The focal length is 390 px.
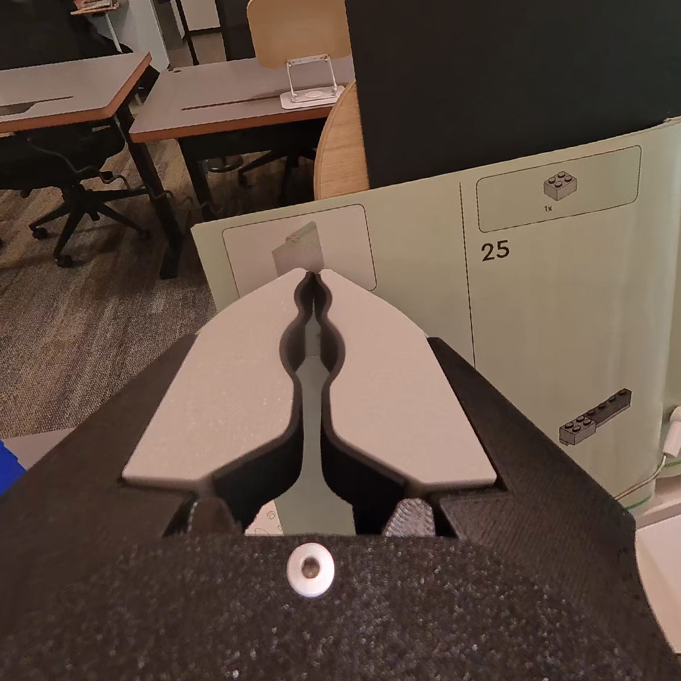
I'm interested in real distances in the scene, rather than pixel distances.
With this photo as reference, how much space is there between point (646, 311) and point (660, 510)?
4.45 inches

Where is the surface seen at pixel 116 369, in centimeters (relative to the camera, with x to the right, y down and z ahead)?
(-82.8, 9.4, 139.9)

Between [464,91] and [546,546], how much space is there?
128 mm

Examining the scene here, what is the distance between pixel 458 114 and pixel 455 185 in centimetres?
2.3

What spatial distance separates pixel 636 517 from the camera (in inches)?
8.18

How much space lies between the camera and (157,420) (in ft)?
0.238

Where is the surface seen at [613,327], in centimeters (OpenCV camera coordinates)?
(10.5, -0.7, 15.8)

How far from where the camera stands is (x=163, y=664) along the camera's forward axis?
0.144ft

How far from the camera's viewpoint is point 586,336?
0.158 m

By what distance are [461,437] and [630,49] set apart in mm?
150

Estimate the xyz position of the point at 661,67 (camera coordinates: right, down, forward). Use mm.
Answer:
(112, -96, 133)

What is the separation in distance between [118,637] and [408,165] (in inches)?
5.28

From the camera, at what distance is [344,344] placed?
9.3 centimetres

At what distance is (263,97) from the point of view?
4.137ft

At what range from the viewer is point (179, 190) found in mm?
2217

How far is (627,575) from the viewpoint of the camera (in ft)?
0.194

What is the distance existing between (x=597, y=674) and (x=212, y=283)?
5.13 inches

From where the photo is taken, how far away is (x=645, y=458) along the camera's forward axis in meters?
0.192
